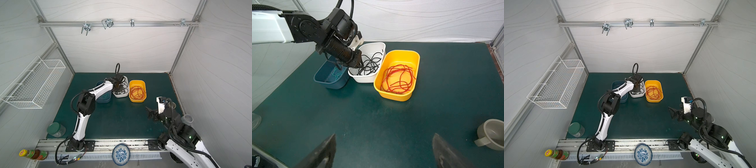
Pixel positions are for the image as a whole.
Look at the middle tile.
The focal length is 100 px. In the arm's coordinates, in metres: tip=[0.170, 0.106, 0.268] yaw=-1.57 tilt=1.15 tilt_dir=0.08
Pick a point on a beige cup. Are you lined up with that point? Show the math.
Beige cup: pixel (498, 134)
Spot straight below the gripper: (398, 158)
Error right in the picture ≈ 0.281 m
Error up in the picture ≈ 0.043 m
Picture right, in the arm's axes = (cos(yaw), sin(yaw)) = (cos(-1.57), sin(-1.57)) = (0.001, -1.000)
Picture up, in the arm's axes = (-sin(yaw), cos(yaw)) = (1.000, 0.001)
Move = error right · picture right + error up · picture up = 0.281 · (0.001, -1.000) + 0.043 · (1.000, 0.001) = (0.043, -0.281) m
Target = tip + move = (0.170, 0.106) + (0.043, -0.281) = (0.213, -0.175) m
Length of the move = √(0.043² + (-0.281)²) = 0.284 m
Lined up (within 0.02 m)? 0.284 ≥ 0.02, so no
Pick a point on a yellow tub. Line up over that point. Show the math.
Yellow tub: pixel (390, 96)
Spot straight below the gripper: (398, 158)
Error right in the picture ≈ -0.008 m
Error up in the picture ≈ 0.178 m
Picture right, in the arm's axes = (cos(yaw), sin(yaw)) = (cos(-1.57), sin(-1.57)) = (0.001, -1.000)
Picture up, in the arm's axes = (-sin(yaw), cos(yaw)) = (1.000, 0.001)
Move = error right · picture right + error up · picture up = -0.008 · (0.001, -1.000) + 0.178 · (1.000, 0.001) = (0.178, 0.008) m
Target = tip + move = (0.170, 0.106) + (0.178, 0.008) = (0.348, 0.114) m
Length of the move = √(0.178² + 0.008²) = 0.178 m
Lined up already (within 0.02 m)? 0.178 ≥ 0.02, so no
